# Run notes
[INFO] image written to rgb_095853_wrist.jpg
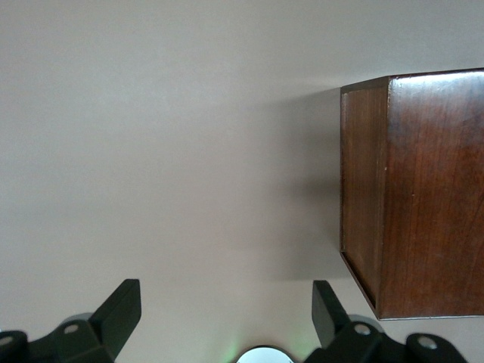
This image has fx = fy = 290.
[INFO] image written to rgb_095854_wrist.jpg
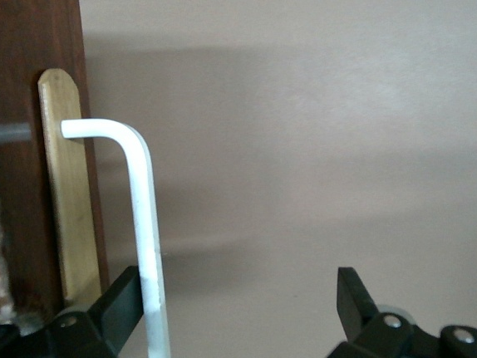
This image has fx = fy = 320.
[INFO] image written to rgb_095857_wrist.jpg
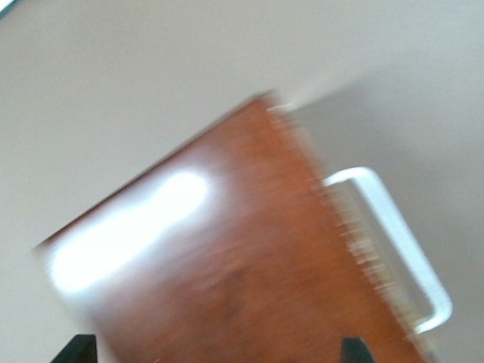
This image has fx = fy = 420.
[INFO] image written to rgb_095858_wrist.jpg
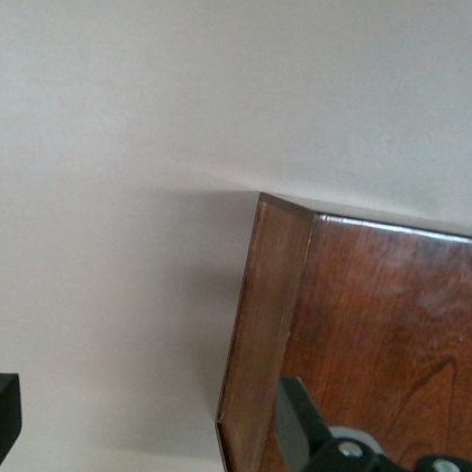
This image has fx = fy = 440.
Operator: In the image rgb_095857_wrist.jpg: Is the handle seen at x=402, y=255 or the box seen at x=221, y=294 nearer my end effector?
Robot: Closer one's the box.
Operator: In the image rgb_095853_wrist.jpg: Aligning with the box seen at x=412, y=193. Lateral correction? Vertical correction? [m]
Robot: You'd go 0.230 m right and 0.032 m up.
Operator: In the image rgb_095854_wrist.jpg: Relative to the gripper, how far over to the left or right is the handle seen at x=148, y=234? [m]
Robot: Maybe 0.036 m left.
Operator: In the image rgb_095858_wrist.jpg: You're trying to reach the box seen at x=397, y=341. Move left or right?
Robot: Right, no doubt.
